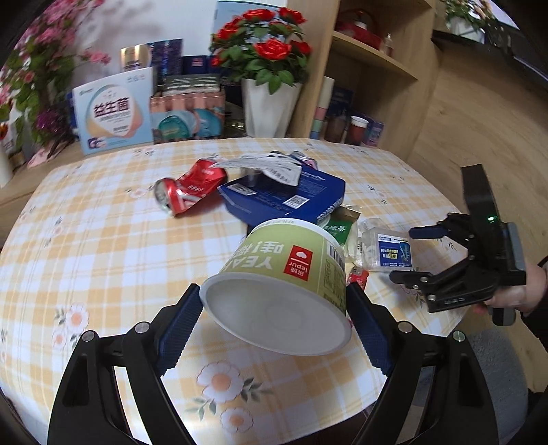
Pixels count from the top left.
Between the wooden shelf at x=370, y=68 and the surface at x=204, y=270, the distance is 1.04 meters.
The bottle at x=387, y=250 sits 0.23 meters from the camera.
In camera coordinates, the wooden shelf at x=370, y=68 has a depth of 0.68 meters.
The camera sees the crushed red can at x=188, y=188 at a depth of 0.25 meters.
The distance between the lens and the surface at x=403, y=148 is 0.72 meters.
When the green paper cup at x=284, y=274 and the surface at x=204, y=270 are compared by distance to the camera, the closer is the green paper cup at x=284, y=274.
